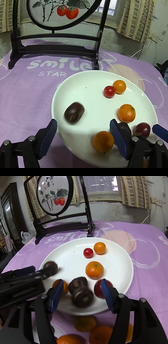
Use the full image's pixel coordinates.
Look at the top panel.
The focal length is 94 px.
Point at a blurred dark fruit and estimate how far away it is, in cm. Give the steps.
Position in the image: (74, 113)
Edge pixels: (66, 120), (82, 105)
Size in the image = √((82 - 66)² + (120 - 105)²) = 22 px
Actual size ≈ 4.0 cm
Depth = focal length · actual size / size in the image = 94 · 4.0 / 22 = 17.1 cm
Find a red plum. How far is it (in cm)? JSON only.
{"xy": [142, 130], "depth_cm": 14.9}
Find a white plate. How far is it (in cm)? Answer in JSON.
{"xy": [86, 90], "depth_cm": 24.6}
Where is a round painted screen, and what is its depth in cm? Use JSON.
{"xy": [58, 49], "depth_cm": 32.4}
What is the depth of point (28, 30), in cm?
68.4
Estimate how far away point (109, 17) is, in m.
0.64
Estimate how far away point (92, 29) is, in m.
0.75
